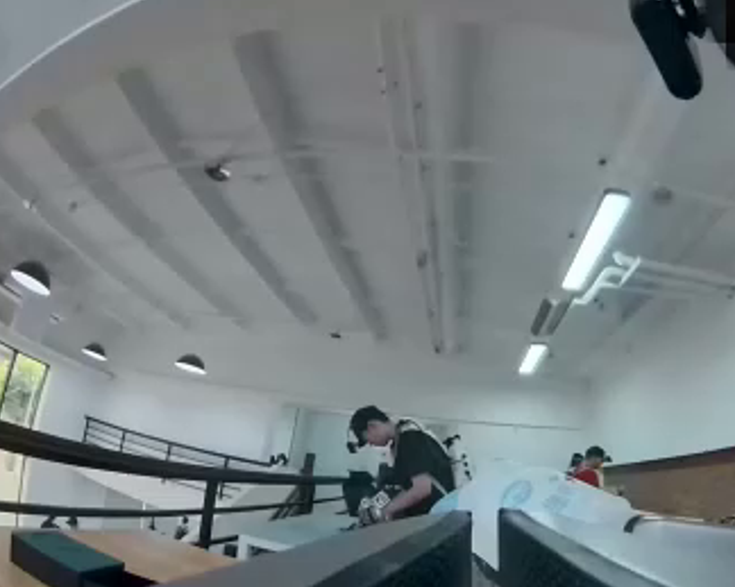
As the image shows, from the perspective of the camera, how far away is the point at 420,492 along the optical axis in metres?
1.498

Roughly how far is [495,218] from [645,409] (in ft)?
10.912

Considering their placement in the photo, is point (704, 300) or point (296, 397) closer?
point (704, 300)

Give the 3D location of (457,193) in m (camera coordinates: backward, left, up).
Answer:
(-3.202, -0.814, 0.977)

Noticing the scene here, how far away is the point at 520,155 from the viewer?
256.9 centimetres

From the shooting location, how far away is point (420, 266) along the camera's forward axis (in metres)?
4.127

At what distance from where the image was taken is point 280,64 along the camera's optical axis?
2.659 metres

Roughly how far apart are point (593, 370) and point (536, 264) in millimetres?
3264

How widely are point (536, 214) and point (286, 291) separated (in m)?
4.554

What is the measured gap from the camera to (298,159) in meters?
3.496

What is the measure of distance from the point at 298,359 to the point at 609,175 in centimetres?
631.3

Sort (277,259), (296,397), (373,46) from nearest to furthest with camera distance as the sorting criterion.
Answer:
1. (373,46)
2. (277,259)
3. (296,397)

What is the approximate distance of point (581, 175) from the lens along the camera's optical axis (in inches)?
97.37

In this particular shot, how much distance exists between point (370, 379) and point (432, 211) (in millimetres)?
4213

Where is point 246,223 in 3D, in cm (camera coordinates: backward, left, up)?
(-488.5, 166.1, 95.1)

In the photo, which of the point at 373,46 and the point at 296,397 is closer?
the point at 373,46

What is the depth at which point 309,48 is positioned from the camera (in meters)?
2.477

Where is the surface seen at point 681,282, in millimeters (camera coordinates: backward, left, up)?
(-2166, -2682, 186)

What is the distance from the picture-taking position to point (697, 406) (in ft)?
7.700

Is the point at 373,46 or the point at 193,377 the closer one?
the point at 373,46

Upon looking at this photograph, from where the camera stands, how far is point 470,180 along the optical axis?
2998 millimetres

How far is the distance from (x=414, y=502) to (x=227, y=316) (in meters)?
6.431

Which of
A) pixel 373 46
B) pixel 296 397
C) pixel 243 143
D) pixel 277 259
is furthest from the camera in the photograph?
pixel 296 397
